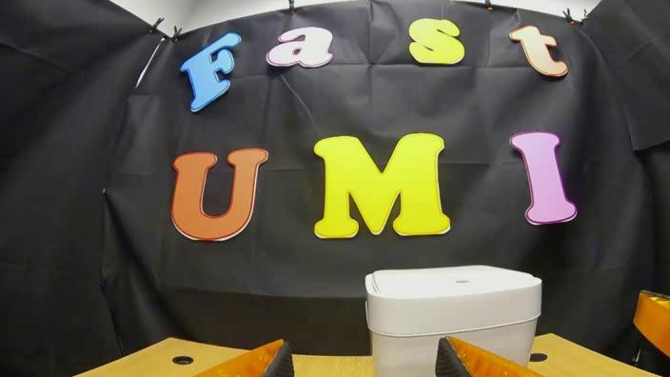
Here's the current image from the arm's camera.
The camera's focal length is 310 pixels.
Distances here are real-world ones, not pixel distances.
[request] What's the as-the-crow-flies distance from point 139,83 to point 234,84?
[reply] Approximately 39.8 centimeters.
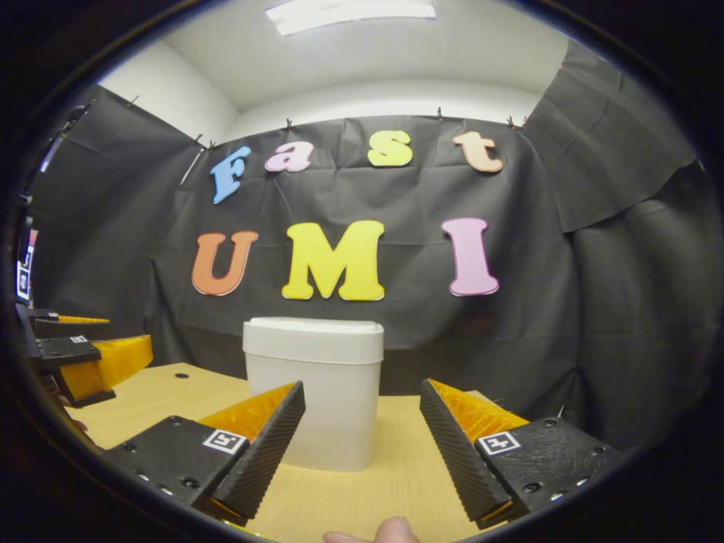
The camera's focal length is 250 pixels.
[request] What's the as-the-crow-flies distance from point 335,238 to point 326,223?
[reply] Approximately 7.9 centimeters.
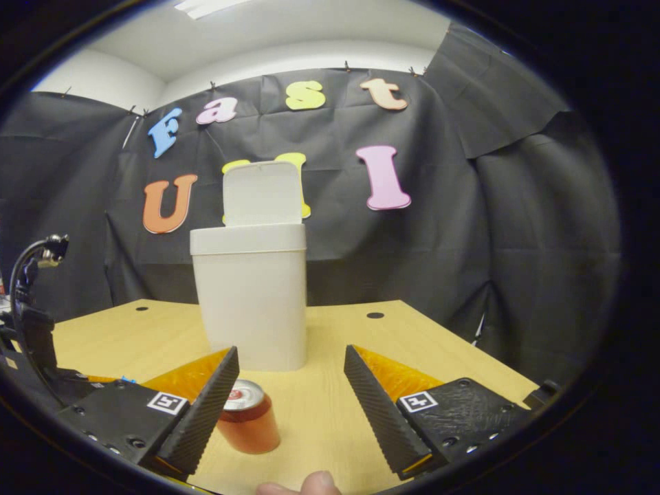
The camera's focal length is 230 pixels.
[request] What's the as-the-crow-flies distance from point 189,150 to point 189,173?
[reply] Approximately 16.5 centimeters.
